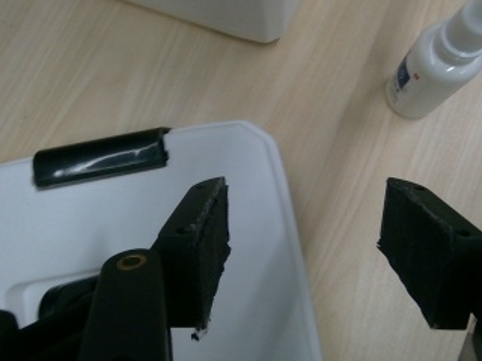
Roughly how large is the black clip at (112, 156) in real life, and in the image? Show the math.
Real size: about 6.7 cm
Opposite edges: (33, 172), (163, 146)
Size in the image = sqrt((163 - 33)^2 + (172 - 146)^2) = 133 px
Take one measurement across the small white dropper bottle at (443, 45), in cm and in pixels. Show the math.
Real size: about 2.9 cm
Opposite edges: (429, 27), (470, 79)
Size in the image = sqrt((470 - 429)^2 + (79 - 27)^2) = 66 px
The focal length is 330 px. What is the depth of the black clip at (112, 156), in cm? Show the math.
Distance = focal length * real size / size in the image = 330 * 6.7 / 133 = 16.6 cm
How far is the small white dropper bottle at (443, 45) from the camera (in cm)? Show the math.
Distance = focal length * real size / size in the image = 330 * 2.9 / 66 = 14.5 cm
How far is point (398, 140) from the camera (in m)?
0.190
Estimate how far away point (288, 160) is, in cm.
19.1
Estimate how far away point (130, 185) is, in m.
0.163
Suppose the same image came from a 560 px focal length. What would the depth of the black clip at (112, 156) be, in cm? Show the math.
Distance = focal length * real size / size in the image = 560 * 6.7 / 133 = 28.2 cm
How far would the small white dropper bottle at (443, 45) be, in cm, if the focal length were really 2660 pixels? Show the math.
Distance = focal length * real size / size in the image = 2660 * 2.9 / 66 = 116.9 cm
